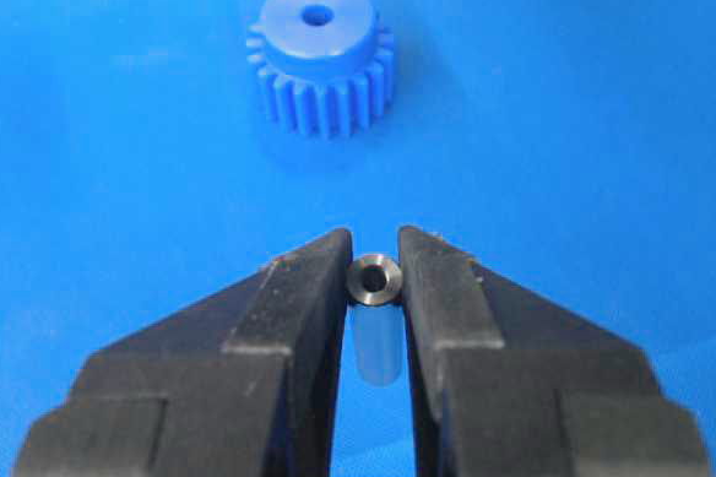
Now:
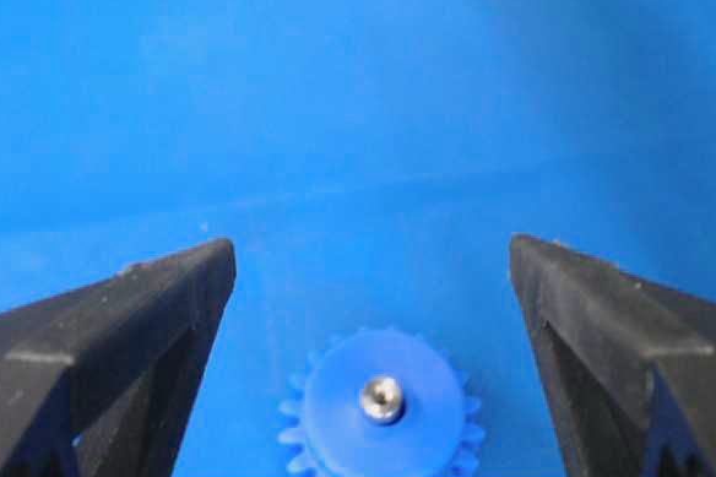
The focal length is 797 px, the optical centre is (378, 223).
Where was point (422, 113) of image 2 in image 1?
out of view
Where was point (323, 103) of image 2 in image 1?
out of view
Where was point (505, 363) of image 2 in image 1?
[404, 35]
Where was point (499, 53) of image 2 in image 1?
out of view
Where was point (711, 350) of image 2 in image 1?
on the gripper
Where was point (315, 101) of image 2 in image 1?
out of view
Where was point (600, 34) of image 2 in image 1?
out of view
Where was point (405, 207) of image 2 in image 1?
out of view
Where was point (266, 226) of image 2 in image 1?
out of view
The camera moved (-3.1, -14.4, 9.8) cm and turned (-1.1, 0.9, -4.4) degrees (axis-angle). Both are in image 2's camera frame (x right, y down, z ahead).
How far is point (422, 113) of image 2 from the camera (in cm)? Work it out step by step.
Same point in image 1: out of view, so can't triangulate
Depth by eye ~ 33.6 cm
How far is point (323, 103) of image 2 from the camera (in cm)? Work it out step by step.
Same point in image 1: out of view, so can't triangulate
Depth by eye ~ 33.8 cm
